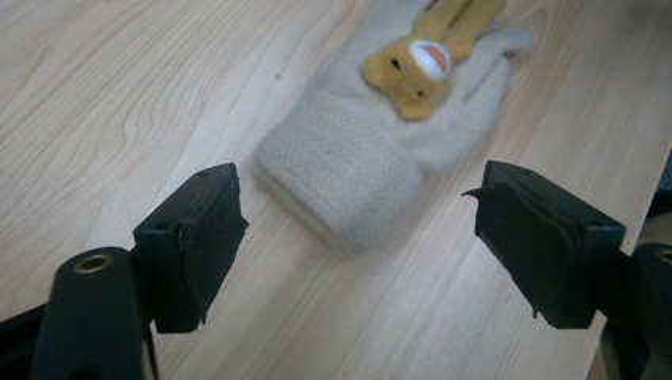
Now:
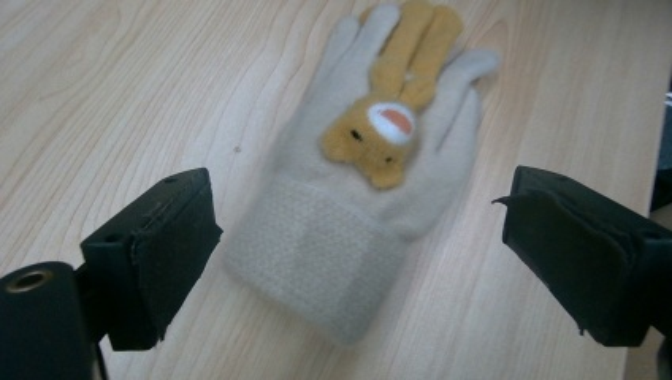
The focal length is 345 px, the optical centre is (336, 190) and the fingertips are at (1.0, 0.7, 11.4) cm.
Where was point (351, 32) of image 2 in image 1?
out of view
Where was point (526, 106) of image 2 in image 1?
[552, 89]
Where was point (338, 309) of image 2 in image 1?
[352, 214]
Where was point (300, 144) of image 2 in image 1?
[342, 66]
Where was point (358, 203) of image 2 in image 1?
[386, 126]
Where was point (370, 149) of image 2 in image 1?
[405, 78]
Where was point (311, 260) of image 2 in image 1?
[336, 165]
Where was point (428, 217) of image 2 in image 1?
[447, 156]
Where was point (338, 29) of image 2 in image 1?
out of view
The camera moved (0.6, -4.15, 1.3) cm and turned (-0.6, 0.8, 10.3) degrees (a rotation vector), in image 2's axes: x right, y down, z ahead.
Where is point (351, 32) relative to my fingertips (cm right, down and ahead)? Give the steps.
In image 1: out of view, so can't triangulate
Depth by eye ~ 21.6 cm
Right of the camera = (x - centre x) * depth / focal length = (351 - 336) * 21.6 / 345 = 0.9 cm
Down from the camera = (y - centre y) * depth / focal length = (32 - 190) * 21.6 / 345 = -9.9 cm
Offset = (right, down, depth) - fingertips = (0.9, -9.9, 21.6) - (1.0, 0.7, 11.4) = (-0.1, -10.6, 10.2) cm
Between the fingers? no
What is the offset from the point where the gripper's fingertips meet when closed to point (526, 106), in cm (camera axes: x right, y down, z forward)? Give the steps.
In image 1: (552, 89)
Lens distortion: small
Without the rotation = (552, 89) rotated by (0.6, -0.8, -10.3) degrees = (524, 49)
Disparity in y = 49 - 106 = -57 px
Pixels from centre = 49 - 190 = -141 px
Depth = (focal length * move down - pixels from centre * move ahead) / disparity = (345 * (-4.15) - (-141) * 1.3) / (-57) = (-1431.75 - (-183.3)) / (-57) = -1248.45 / (-57) = 21.9 cm
Right of the camera ~ 12.2 cm
Down from the camera ~ -5.4 cm
Offset = (right, down, depth) - fingertips = (12.2, -5.4, 21.9) - (1.0, 0.7, 11.4) = (11.2, -6.1, 10.5) cm
Between the fingers? no
